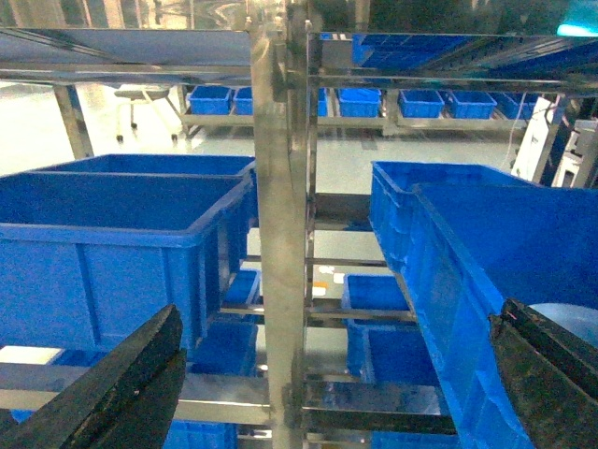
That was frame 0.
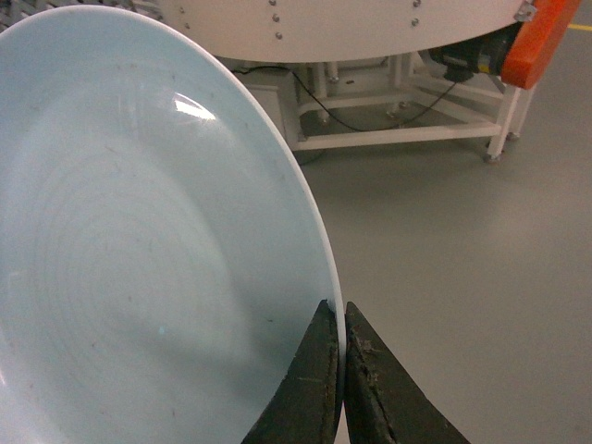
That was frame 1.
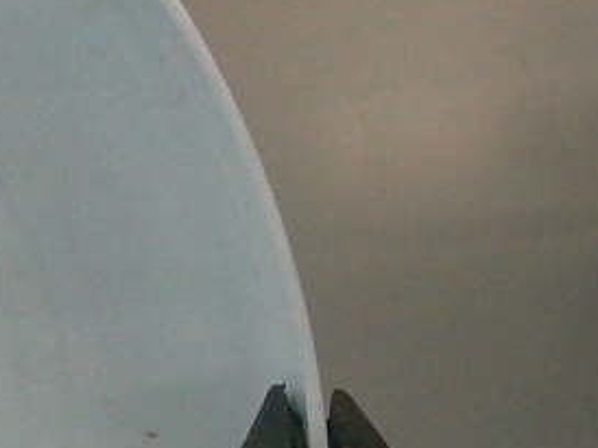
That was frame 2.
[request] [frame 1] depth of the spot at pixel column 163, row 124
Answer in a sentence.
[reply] The camera is 0.112m from the spot at pixel column 163, row 124.
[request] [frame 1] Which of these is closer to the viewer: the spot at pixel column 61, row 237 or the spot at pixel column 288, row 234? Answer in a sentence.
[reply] It looks like the spot at pixel column 288, row 234 is nearer.
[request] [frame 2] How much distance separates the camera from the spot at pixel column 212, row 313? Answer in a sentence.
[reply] The spot at pixel column 212, row 313 sits about 0.098m away.
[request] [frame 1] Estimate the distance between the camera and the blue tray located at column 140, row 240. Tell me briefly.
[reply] About 0.128m from the camera.
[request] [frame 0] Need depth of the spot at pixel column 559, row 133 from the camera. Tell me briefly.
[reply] About 0.988m.
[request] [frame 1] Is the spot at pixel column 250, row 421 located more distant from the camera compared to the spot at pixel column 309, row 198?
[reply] Yes
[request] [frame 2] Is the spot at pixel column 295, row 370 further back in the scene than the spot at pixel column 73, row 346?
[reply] No
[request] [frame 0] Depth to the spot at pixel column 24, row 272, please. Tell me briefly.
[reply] Maybe 0.446m.
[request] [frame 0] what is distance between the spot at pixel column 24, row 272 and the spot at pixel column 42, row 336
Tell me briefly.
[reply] Looks like 0.094m.
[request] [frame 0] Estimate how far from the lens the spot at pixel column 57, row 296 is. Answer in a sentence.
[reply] That's 0.455m.
